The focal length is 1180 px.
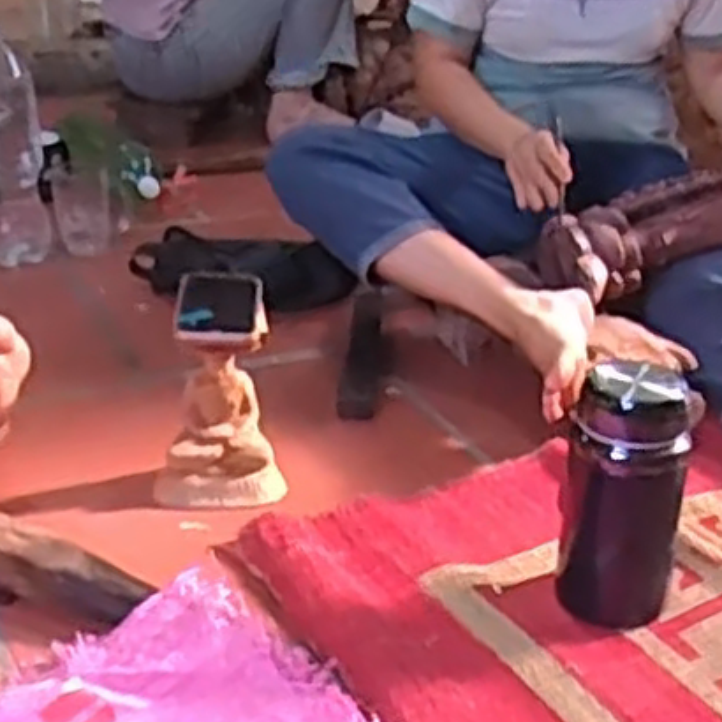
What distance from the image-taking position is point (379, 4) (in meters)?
2.326

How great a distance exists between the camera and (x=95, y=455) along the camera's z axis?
121.6 centimetres

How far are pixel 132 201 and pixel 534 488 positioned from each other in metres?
0.926

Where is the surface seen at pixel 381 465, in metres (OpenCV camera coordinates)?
(0.021, 0.106, 1.199)

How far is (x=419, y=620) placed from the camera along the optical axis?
3.203 ft

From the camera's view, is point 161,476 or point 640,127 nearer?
point 161,476

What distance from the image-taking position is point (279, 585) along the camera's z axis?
1011 mm

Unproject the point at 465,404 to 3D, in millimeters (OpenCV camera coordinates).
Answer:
(124, 51, 1398)

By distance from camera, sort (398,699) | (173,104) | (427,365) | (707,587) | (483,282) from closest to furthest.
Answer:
(398,699)
(707,587)
(483,282)
(427,365)
(173,104)

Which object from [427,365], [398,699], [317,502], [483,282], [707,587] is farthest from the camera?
[427,365]

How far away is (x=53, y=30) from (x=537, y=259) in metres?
1.663

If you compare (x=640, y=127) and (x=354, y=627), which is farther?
(x=640, y=127)

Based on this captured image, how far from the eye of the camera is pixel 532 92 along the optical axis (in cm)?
156.2

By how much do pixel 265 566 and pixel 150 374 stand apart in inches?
16.56

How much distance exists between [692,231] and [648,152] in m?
0.332

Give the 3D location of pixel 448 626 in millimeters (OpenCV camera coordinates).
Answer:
(72, 219, 972)

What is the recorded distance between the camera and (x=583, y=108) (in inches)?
61.89

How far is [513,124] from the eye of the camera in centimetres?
145.1

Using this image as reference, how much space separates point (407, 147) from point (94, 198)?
0.541 meters

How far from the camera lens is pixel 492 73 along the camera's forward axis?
157.3 cm

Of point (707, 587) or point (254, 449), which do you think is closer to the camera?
point (707, 587)

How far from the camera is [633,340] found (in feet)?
4.216

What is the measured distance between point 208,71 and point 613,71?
82.8 centimetres
